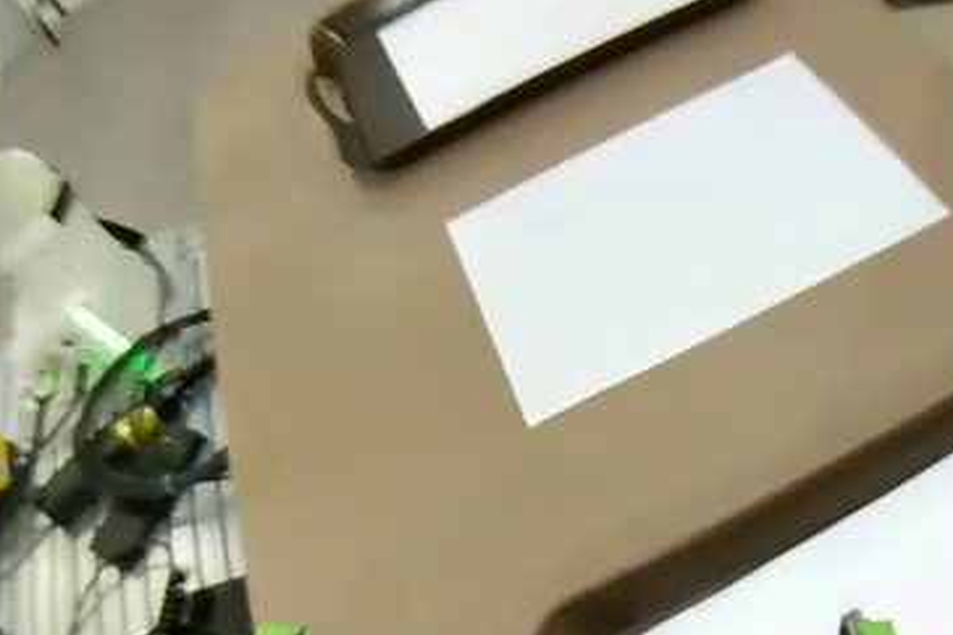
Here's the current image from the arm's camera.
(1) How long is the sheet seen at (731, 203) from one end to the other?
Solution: 29.5 centimetres
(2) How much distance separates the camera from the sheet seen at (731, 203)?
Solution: 61.7 centimetres
